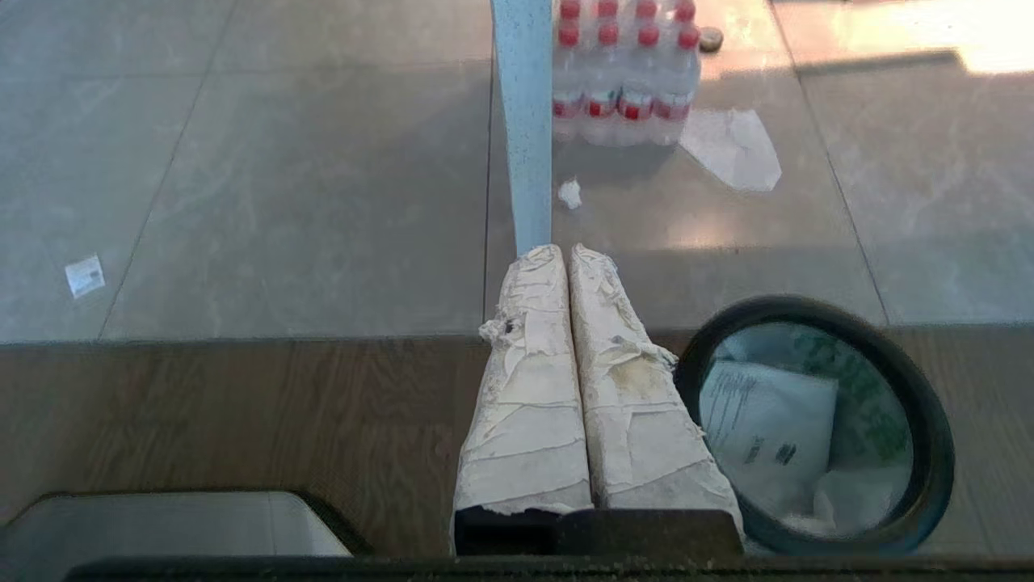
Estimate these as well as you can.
1. If the fingers spread to 40 cm, is the white scrap narrow enough for them?
yes
2. Which vertical direction in the frame gets the white printed paper at (84, 273) over to the white scrap?
up
3. What horizontal direction, left or right, takes the white scrap to the white printed paper at (84, 273) in this picture?
left
